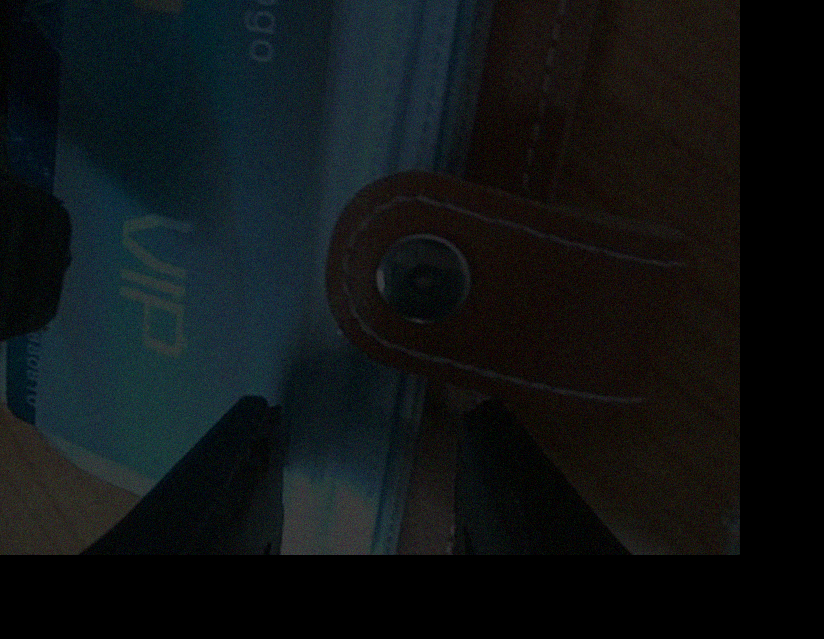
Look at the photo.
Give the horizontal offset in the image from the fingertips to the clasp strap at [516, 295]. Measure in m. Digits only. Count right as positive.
0.014
